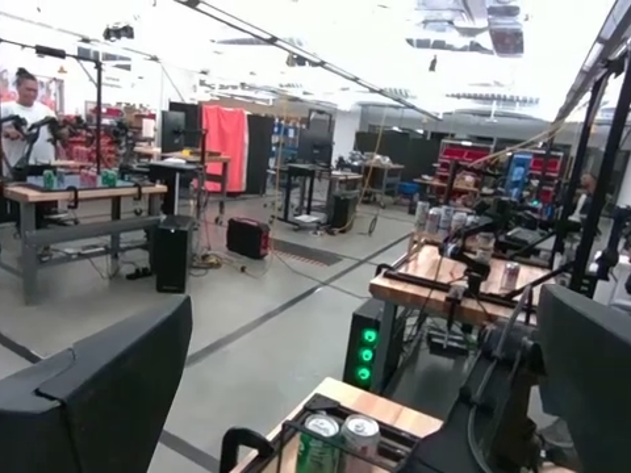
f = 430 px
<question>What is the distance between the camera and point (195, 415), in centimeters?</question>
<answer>about 215.8 centimeters</answer>
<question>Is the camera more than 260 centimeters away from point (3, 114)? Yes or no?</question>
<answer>yes</answer>
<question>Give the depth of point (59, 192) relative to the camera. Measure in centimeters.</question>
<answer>about 312.2 centimeters</answer>
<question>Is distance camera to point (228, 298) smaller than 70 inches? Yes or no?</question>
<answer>no</answer>
